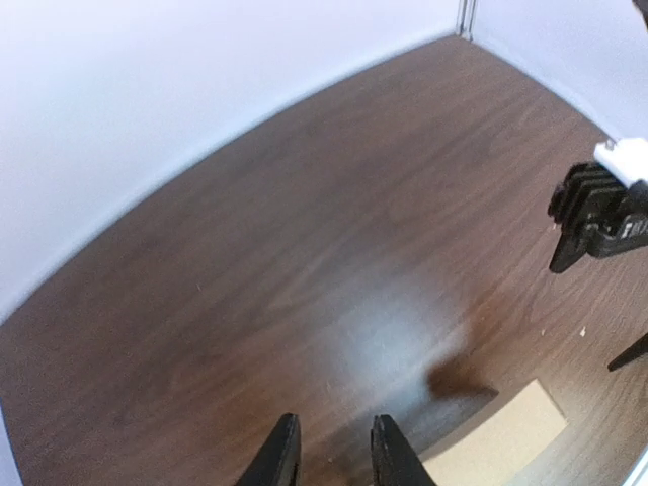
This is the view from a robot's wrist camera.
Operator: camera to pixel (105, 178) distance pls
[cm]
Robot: 39.7
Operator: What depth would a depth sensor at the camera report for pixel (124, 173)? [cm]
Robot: 41.5
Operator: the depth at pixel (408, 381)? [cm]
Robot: 32.3
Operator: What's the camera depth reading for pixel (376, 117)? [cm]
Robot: 49.6
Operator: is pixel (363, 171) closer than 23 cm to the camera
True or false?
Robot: false
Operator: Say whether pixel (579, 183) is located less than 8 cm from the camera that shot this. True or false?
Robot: false
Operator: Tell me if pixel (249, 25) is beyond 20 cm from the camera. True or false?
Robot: true
